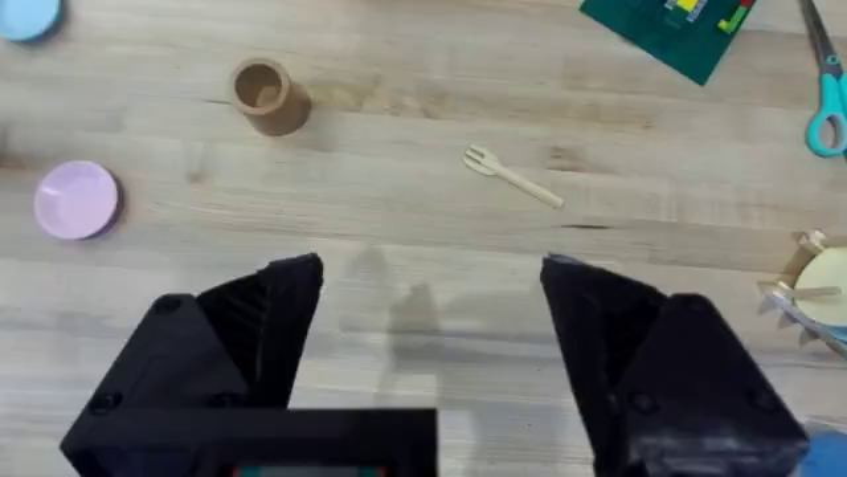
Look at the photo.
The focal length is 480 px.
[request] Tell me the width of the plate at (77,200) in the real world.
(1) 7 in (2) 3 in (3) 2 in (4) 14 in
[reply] (2) 3 in
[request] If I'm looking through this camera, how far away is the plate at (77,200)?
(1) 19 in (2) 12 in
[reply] (1) 19 in
